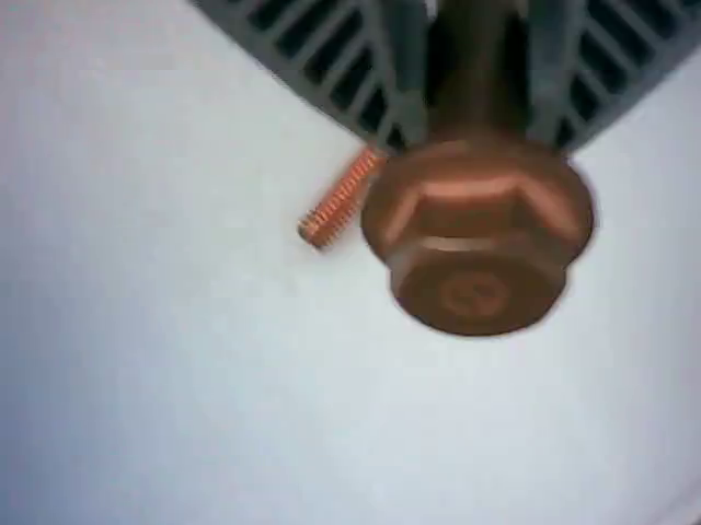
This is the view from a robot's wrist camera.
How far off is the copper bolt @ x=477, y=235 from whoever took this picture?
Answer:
6.0 cm.
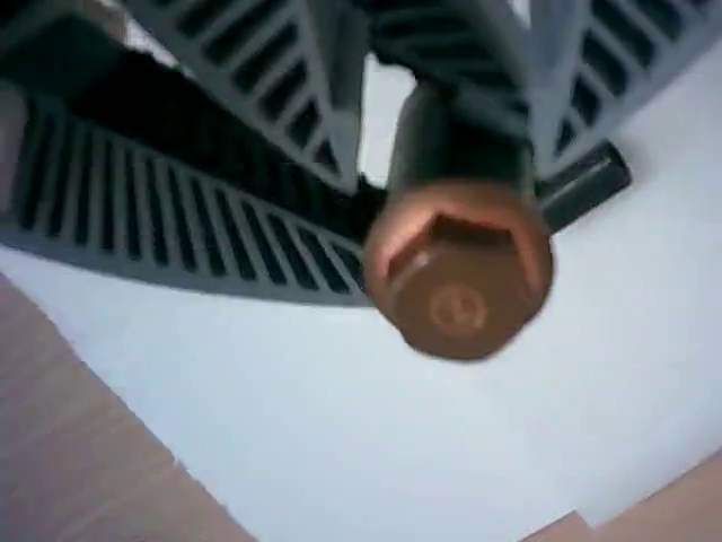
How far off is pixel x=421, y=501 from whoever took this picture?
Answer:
29.9 cm.
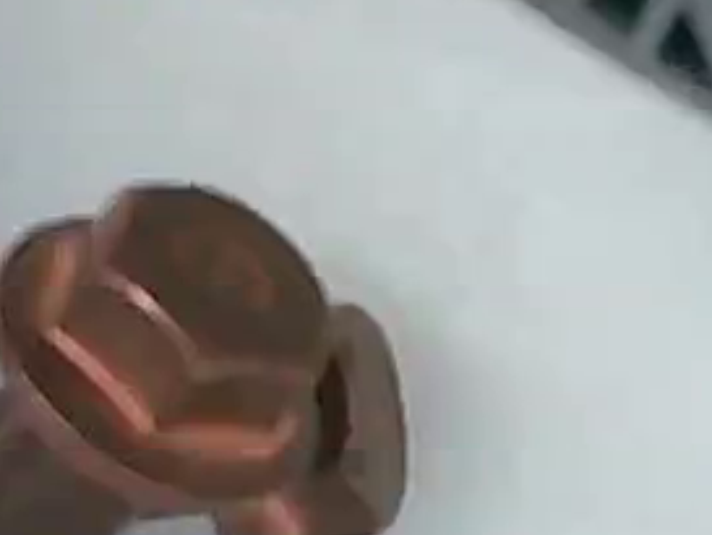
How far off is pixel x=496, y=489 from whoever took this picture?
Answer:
16.6 cm.
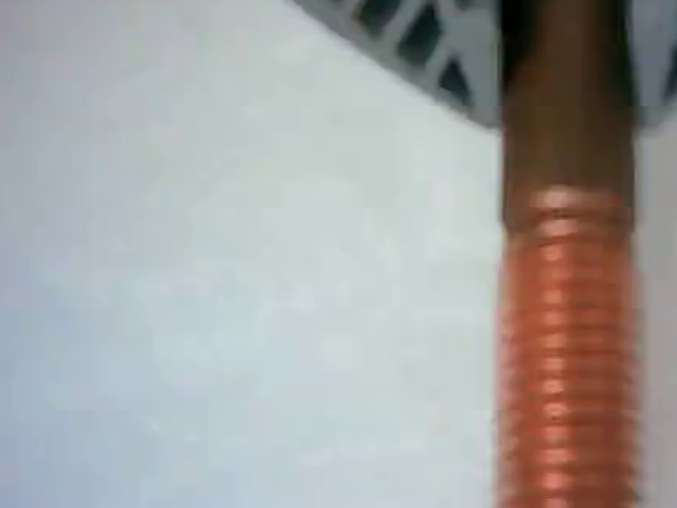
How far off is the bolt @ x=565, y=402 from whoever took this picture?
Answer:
8.8 cm.
